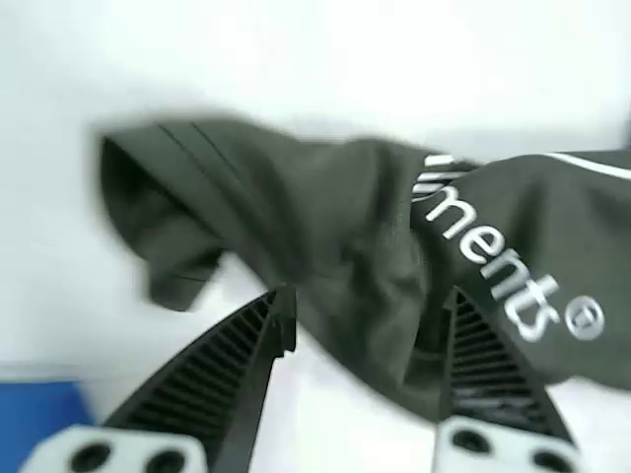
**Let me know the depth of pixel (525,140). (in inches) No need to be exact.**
About 6 in from the camera.

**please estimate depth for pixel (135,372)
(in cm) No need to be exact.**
The depth is 20 cm.

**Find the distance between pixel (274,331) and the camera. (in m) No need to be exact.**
Somewhere near 0.12 m.

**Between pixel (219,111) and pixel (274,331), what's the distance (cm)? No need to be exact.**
Best guess: 9 cm.

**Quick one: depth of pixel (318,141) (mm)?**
Its depth is about 162 mm.

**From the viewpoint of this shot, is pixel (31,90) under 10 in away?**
yes

